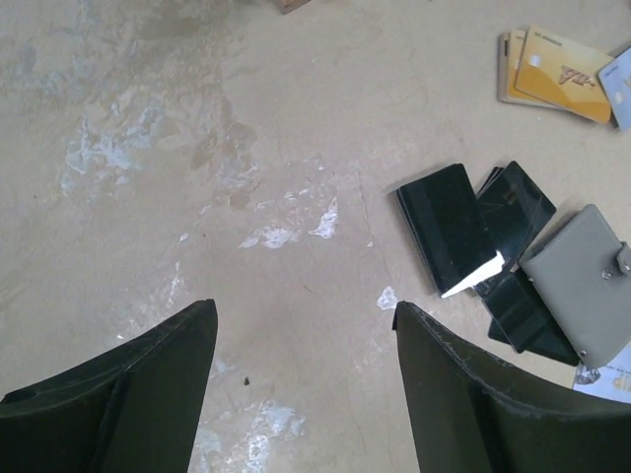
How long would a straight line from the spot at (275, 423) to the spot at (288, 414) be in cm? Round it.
~1 centimetre
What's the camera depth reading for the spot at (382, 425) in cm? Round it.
~30 centimetres
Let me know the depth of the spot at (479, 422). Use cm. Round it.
~7 centimetres
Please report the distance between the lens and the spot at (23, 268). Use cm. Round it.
~26 centimetres
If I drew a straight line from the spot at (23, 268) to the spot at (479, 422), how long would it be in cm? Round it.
~28 centimetres
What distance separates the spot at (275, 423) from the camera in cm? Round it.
~29 centimetres
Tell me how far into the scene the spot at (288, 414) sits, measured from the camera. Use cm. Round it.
~29 centimetres
